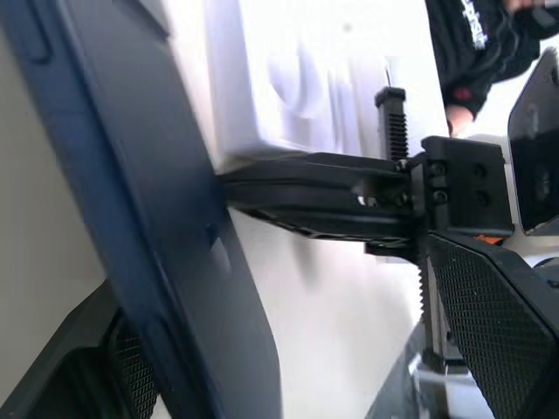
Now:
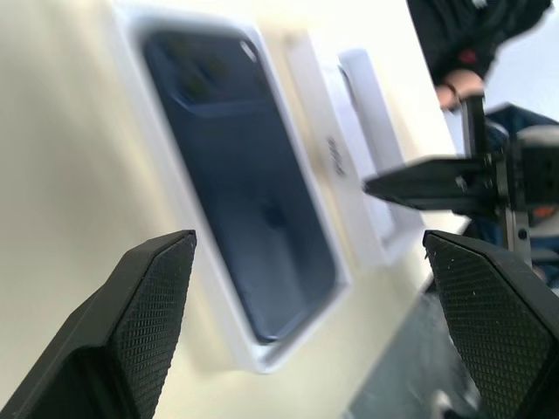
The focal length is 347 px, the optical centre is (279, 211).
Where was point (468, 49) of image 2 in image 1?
[464, 87]
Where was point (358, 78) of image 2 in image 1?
[394, 79]
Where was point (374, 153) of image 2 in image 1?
hidden
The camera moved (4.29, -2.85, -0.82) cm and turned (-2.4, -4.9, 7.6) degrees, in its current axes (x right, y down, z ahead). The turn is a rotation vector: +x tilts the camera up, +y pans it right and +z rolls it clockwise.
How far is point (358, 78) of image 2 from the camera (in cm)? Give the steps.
In image 1: (394, 79)
Lens distortion: small
Without the rotation = (394, 79) rotated by (2.4, 4.9, -7.6) degrees = (410, 41)
Parallax in x = 410 - 358 = 52 px
Pixels from centre = 410 - 279 = 131 px
Depth = (focal length * move right - pixels from centre * move ahead) / parallax = (347 * 4.29 - 131 * (-0.82)) / 52 = (1488.63 - (-107.42)) / 52 = 1596.05 / 52 = 30.7 cm
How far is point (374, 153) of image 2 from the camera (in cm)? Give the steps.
In image 1: hidden, so can't triangulate
Depth by eye ~ 30.7 cm
